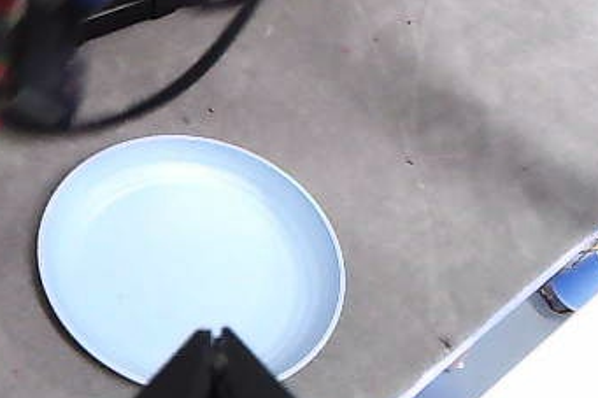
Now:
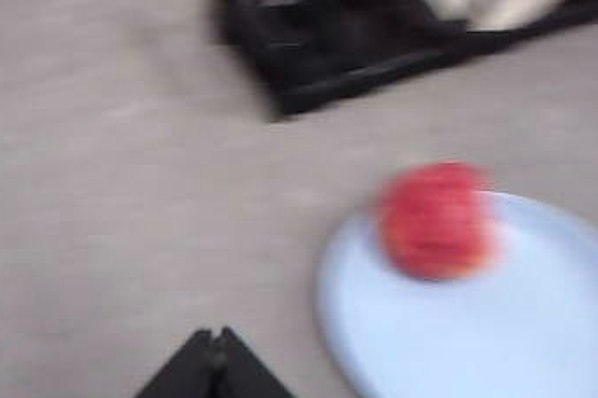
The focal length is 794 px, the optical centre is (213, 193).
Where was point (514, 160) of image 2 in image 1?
[209, 106]
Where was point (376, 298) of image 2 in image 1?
[88, 251]
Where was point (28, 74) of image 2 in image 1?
out of view
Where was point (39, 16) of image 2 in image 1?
out of view
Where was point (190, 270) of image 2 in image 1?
out of view
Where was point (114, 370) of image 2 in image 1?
out of view
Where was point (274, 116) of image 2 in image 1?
out of view
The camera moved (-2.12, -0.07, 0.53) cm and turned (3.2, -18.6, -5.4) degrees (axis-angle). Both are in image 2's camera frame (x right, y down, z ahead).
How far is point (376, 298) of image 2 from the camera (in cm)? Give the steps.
Match in image 1: (88, 251)
Lens distortion: small
With the camera's turn undone = (88, 251) rotated by (-3.2, 18.6, 5.4) degrees = (341, 296)
Parallax in x = 341 − 376 = -35 px
Pixels from centre = 341 − 213 = 128 px
Depth = (focal length × move right − pixels from centre × move ahead) ÷ parallax = (794 × (-2.12) − 128 × 0.53) ÷ (-35) = (-1683.28 − 67.84) ÷ (-35) = -1751.12 ÷ (-35) = 50.0 cm
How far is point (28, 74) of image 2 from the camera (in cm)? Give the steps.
Match in image 1: out of view, so can't triangulate
Depth ≈ 65.3 cm
